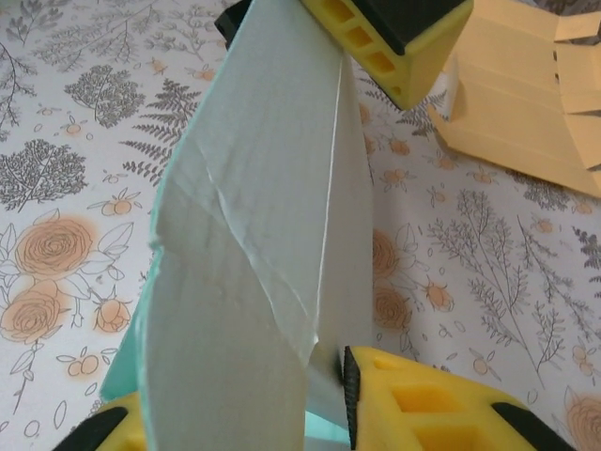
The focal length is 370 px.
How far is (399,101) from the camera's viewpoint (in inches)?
5.65

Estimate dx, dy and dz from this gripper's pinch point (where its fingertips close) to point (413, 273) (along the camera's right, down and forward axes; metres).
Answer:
(0.074, -0.002, 0.158)

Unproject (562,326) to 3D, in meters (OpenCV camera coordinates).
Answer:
(0.179, 0.070, 0.251)

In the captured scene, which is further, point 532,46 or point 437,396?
point 532,46

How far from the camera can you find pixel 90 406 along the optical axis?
17.2 cm

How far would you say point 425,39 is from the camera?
4.63 inches

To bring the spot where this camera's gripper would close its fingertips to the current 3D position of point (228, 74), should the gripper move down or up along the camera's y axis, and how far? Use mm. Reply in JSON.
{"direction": "up", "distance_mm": 70}

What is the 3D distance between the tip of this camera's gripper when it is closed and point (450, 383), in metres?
0.036

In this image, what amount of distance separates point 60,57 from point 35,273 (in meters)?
0.202

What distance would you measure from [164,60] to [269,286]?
319mm

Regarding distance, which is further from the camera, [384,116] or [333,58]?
[384,116]

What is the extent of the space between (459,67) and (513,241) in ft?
0.786

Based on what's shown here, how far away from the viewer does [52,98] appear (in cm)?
27.6

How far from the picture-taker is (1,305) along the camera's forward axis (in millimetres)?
189

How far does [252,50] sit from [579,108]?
1.518 ft

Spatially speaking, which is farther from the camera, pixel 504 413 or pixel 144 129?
pixel 144 129

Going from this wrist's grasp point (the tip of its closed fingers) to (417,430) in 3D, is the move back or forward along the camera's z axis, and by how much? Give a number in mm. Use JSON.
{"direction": "back", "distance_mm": 36}

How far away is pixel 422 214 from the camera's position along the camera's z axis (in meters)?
0.283

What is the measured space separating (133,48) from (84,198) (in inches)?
6.73

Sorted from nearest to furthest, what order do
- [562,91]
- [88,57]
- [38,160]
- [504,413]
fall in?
[504,413]
[38,160]
[88,57]
[562,91]

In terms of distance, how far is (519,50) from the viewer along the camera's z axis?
462 mm

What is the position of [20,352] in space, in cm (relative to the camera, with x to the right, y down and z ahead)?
(-13.9, 6.3, 17.9)

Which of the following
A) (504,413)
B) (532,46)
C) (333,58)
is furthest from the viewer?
(532,46)

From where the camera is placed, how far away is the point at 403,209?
0.282 m

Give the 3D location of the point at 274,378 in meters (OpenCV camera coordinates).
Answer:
(-0.005, 0.029, 0.070)

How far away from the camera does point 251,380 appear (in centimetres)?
6.4
